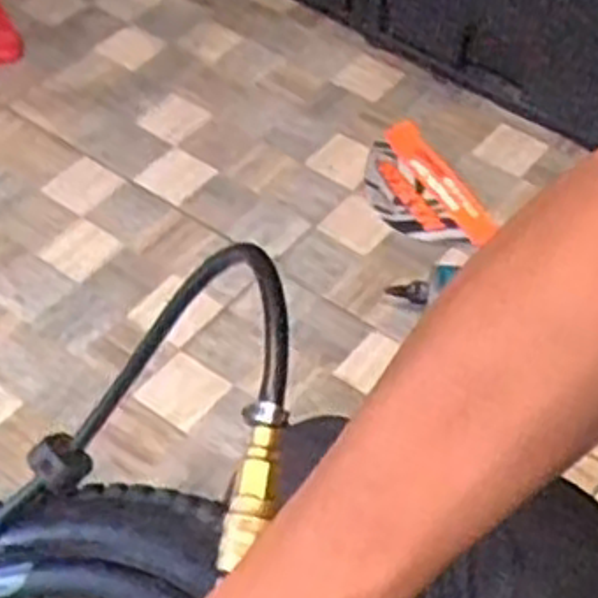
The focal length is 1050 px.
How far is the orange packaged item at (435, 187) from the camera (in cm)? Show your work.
Opposite edges: (385, 130), (483, 245)
True size ≈ 16.5 cm
Size in the image = √((483 − 385)² + (245 − 130)²) = 151 px
Depth = focal length × true size ÷ size in the image = 1050 × 16.5 ÷ 151 = 114.7 cm
